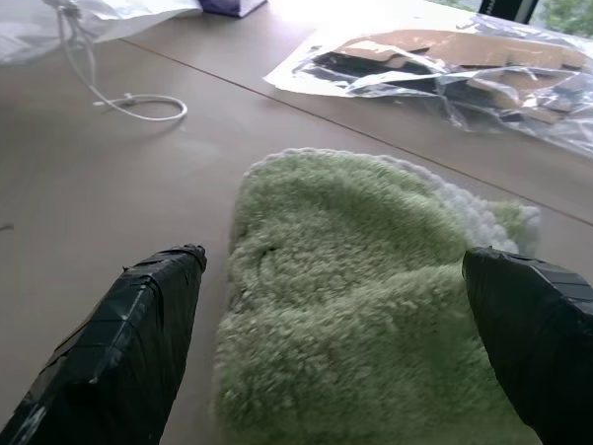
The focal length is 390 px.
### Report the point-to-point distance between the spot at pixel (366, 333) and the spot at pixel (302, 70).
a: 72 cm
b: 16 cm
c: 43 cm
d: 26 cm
d

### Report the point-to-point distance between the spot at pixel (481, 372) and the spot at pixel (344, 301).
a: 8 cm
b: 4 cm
b

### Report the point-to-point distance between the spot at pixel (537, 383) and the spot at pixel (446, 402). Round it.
3 cm

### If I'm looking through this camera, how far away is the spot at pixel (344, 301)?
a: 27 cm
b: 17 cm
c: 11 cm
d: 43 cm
c

